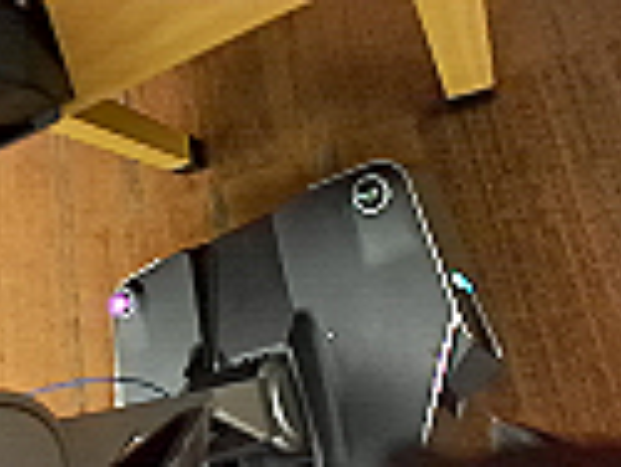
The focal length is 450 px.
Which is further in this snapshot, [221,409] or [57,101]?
[221,409]

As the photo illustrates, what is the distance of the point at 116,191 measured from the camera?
4.289ft

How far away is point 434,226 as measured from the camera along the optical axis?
0.624 metres

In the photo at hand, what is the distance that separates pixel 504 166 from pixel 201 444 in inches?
31.07

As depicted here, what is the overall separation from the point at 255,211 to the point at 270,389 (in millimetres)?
563

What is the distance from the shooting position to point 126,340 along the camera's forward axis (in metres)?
0.843

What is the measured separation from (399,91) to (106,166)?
0.911m

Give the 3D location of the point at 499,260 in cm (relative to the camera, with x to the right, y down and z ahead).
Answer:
(32.8, 4.8, 80.6)

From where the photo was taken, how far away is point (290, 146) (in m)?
1.032

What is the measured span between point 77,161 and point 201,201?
0.564 metres

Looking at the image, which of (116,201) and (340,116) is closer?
(340,116)

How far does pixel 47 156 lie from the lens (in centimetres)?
149.3

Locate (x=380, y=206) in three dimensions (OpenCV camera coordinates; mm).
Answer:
(95, -38, 626)

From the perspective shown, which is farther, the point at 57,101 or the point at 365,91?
the point at 365,91

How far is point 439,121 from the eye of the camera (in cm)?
87.4

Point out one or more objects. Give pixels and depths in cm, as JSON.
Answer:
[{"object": "yellow leg", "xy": [449, 47], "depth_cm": 65.0}]

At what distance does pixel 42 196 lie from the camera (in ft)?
4.900

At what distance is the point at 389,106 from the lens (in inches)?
36.41
